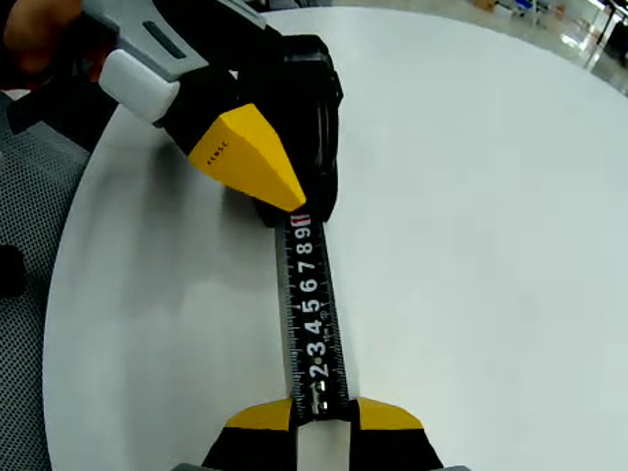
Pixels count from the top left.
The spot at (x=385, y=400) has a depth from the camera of 118 mm.
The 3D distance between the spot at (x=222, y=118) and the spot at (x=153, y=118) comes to 29 mm.
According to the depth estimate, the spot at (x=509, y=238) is 151 mm from the camera.
